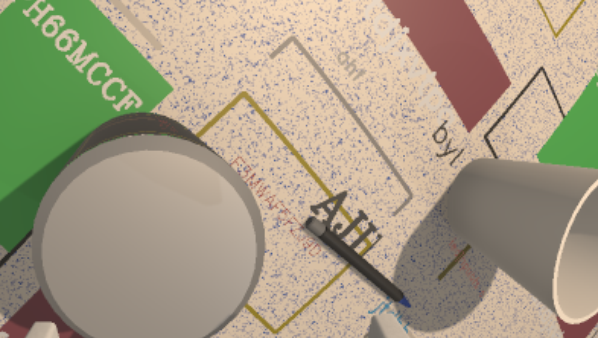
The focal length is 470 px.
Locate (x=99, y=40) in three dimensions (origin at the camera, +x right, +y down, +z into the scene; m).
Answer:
(-0.098, -0.066, 0.213)

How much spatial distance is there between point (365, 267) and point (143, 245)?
0.178m

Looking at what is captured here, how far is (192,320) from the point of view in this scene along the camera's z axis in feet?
0.462

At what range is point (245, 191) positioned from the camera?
0.141 m

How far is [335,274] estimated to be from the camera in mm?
285

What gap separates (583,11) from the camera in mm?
327

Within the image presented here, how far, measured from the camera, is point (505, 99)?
0.308 m

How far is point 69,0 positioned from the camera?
0.668 ft

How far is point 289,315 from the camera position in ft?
0.917

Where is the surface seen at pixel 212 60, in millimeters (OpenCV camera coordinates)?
(-44, -57, 235)

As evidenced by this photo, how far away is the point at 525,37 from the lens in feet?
1.005
